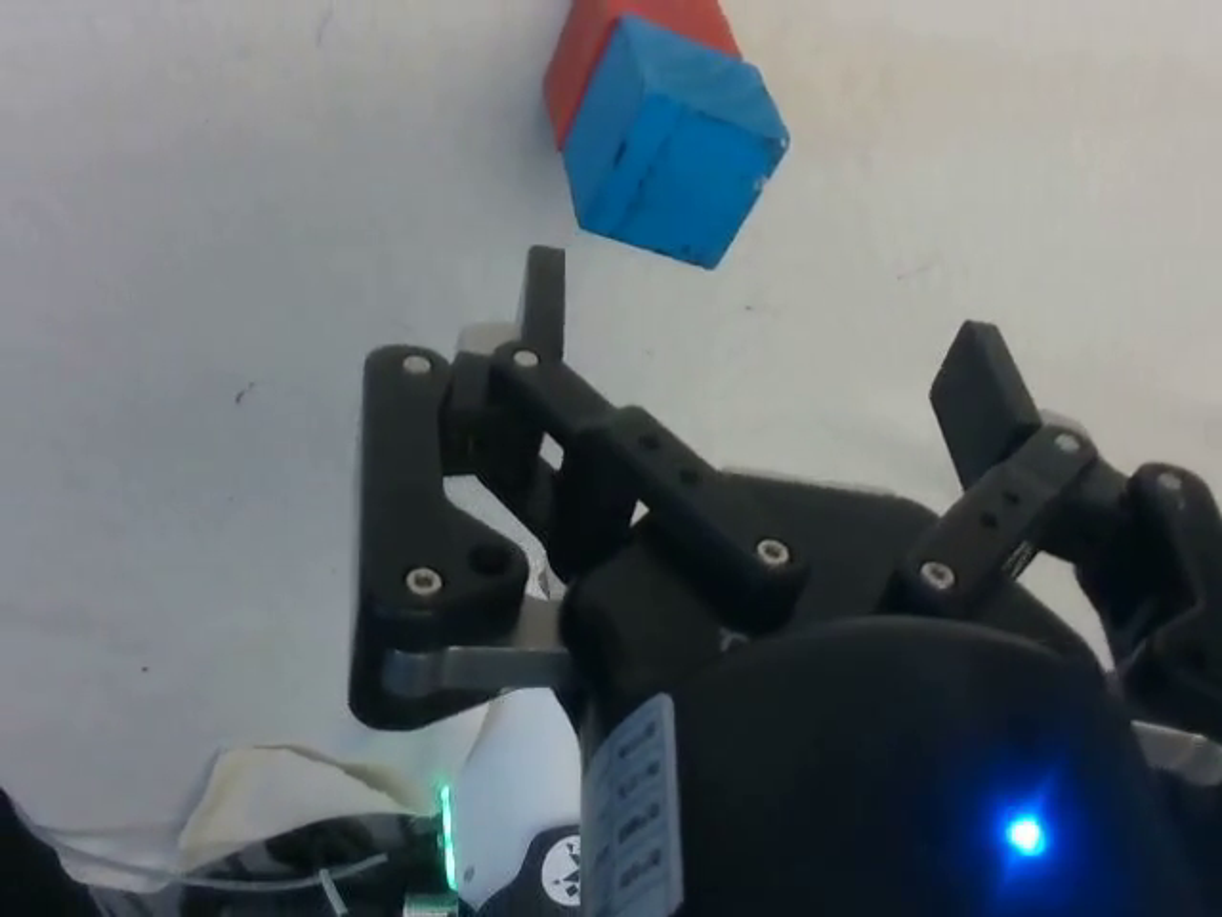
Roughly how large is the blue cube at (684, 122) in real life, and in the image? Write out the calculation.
True size ~ 6.5 cm
Edge pixels: (633, 243), (716, 50)
Size in the image = sqrt((716 - 633)**2 + (243 - 50)**2) = 210 px
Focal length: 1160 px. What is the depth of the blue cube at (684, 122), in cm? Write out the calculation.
Depth = focal length * true size / size in the image = 1160 * 6.5 / 210 = 35.9 cm
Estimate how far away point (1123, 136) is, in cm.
47.4
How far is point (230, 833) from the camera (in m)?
0.747
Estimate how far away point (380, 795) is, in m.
0.696
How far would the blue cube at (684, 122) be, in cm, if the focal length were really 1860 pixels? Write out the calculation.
Depth = focal length * true size / size in the image = 1860 * 6.5 / 210 = 57.6 cm
